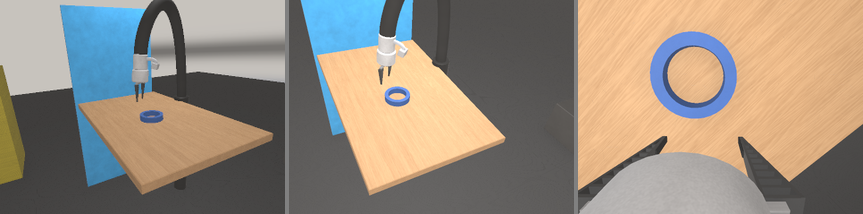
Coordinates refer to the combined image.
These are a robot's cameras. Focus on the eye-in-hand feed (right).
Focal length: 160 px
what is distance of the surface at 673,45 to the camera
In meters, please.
0.184 m
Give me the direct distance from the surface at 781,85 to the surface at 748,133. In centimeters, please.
8.8 cm
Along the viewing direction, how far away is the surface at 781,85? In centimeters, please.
23.2 cm
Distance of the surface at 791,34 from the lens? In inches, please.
8.4 in
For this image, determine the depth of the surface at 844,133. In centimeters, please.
26.3 cm
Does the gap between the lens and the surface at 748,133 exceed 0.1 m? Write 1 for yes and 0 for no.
1
